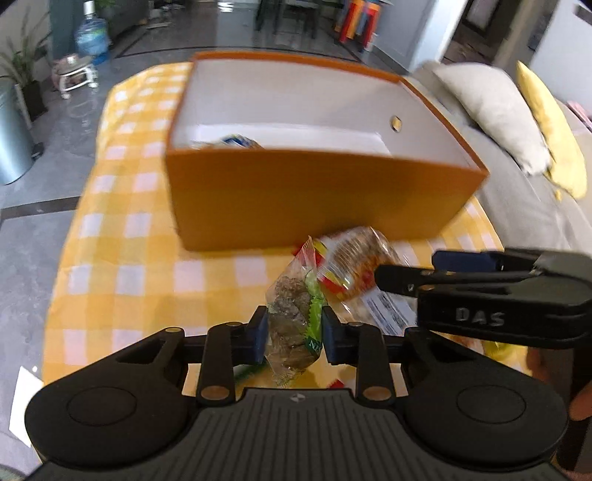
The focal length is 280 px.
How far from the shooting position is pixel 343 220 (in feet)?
0.818

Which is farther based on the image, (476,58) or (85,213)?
(476,58)

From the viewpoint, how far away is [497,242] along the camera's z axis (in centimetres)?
35.1

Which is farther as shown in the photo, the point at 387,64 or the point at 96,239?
the point at 387,64

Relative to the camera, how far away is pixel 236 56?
0.907 ft

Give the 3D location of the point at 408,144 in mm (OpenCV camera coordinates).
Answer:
(161, -149, 358)

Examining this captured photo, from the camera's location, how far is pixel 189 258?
24.3cm

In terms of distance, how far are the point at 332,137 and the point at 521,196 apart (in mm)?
482

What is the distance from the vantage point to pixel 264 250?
26.4cm

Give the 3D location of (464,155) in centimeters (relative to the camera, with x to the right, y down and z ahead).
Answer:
(18.9, -10.5, 25.9)

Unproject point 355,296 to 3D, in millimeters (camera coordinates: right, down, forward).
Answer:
(51, 43, 236)

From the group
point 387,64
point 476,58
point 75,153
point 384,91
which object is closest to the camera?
point 384,91

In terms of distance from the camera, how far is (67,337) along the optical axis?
0.561ft

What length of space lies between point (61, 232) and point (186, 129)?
752 millimetres

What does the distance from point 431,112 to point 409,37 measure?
2.352 meters

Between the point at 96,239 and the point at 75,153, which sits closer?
the point at 96,239

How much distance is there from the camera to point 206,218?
0.212m

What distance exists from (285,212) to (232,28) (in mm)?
2967

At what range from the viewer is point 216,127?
0.356 meters

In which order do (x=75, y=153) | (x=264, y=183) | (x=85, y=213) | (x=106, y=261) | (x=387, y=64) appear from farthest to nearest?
(x=387, y=64) → (x=75, y=153) → (x=85, y=213) → (x=106, y=261) → (x=264, y=183)

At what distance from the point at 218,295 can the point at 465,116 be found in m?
0.827

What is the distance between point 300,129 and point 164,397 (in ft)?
1.308

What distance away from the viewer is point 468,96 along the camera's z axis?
1.909 ft
